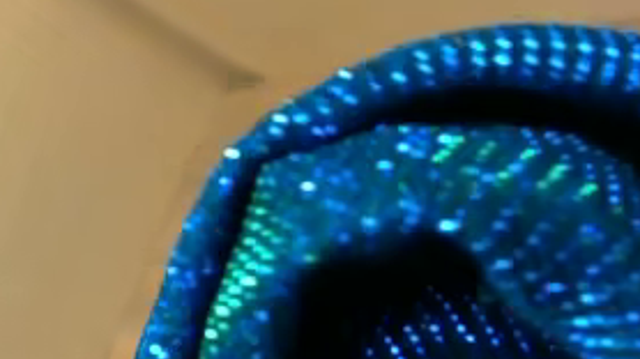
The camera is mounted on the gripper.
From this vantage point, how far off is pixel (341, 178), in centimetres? 6.6
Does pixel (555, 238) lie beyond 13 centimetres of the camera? No.
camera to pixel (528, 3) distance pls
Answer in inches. 27.1
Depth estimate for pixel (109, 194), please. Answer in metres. 1.021
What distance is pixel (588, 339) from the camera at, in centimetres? 6.6
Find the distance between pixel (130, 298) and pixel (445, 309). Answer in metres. 1.032
